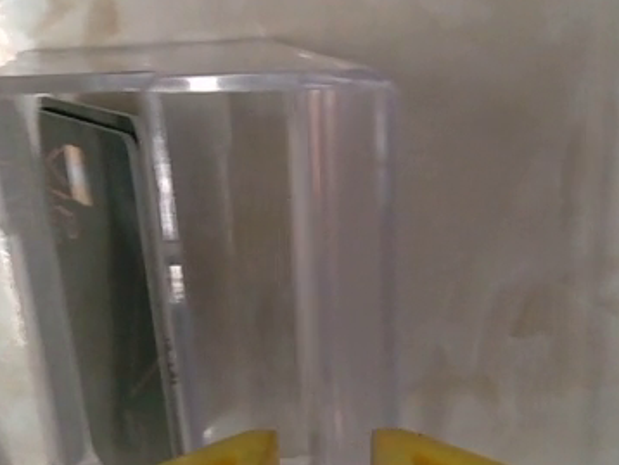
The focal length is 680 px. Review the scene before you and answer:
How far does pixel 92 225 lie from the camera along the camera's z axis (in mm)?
126

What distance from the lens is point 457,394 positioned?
0.17 m

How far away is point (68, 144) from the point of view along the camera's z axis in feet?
0.41

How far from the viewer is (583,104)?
14.0cm

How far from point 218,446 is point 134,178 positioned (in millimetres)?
46

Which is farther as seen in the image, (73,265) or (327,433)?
(327,433)

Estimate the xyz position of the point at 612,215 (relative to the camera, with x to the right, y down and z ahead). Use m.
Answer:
(0.066, -0.004, 0.147)

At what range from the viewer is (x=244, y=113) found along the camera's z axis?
14.8 centimetres

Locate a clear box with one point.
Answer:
(270, 132)

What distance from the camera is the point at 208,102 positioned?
148 mm

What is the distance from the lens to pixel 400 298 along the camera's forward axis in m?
0.16

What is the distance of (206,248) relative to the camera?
0.16m

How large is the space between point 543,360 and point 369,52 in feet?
0.27

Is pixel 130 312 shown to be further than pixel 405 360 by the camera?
No

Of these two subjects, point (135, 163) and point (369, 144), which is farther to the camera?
point (369, 144)

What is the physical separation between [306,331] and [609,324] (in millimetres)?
70

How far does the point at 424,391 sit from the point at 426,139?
0.203ft

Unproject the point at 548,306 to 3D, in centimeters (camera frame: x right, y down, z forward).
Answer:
(5.5, 1.7, 15.5)
